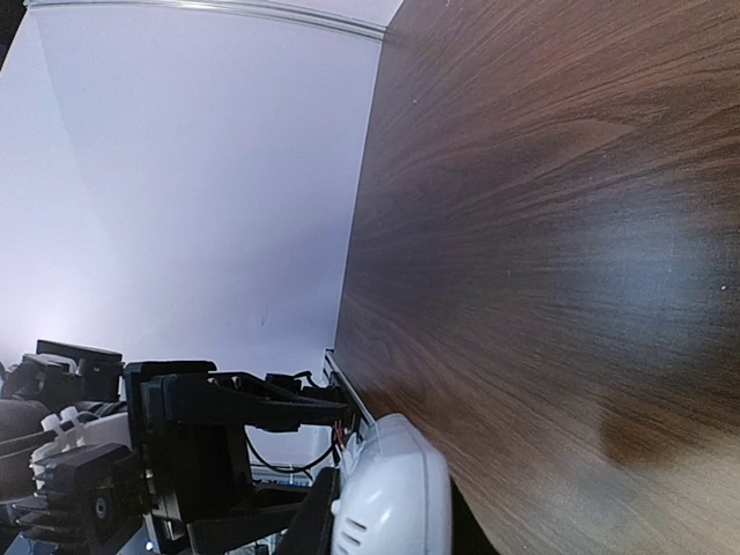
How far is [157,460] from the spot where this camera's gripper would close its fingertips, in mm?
113

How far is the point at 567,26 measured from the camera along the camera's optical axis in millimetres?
196

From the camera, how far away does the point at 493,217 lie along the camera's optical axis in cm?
27.3

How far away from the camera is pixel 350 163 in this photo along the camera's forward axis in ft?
2.592

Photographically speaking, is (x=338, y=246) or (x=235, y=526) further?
(x=338, y=246)

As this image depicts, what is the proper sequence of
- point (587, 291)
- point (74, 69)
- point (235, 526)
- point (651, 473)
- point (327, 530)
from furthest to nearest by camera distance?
point (74, 69), point (587, 291), point (235, 526), point (651, 473), point (327, 530)

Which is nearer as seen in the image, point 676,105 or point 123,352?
point 676,105

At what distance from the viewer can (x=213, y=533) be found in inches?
5.31

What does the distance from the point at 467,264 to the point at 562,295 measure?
0.113m

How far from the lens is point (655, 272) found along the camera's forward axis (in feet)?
0.449

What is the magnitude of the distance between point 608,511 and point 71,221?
94.1 centimetres

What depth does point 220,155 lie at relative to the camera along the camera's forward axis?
726mm

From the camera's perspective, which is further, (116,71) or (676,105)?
(116,71)

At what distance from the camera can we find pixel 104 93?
0.645m

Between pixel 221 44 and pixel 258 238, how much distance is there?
1.445 ft

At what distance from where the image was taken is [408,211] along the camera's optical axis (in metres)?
0.451

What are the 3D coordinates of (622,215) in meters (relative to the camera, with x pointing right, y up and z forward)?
(0.116, 0.028, 0.157)

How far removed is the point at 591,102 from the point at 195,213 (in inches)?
28.59

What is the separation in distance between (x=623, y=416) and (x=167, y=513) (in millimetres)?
207

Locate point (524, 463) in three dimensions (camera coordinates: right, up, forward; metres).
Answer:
(0.085, -0.108, 0.197)

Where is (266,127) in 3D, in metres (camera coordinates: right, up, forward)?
(-0.224, 0.302, 0.744)

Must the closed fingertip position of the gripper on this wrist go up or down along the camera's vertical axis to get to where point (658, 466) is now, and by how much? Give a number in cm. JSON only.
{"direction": "down", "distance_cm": 2.2}

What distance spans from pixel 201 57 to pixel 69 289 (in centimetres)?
57.3

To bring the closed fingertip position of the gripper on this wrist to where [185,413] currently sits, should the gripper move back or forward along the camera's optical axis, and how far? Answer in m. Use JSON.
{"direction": "forward", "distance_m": 0.053}

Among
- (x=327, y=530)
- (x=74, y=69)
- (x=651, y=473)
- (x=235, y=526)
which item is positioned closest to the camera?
(x=327, y=530)

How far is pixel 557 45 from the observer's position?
207mm

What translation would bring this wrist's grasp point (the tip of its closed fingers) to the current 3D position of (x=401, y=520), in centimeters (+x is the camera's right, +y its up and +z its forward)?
(0.2, 1.9, -4.3)
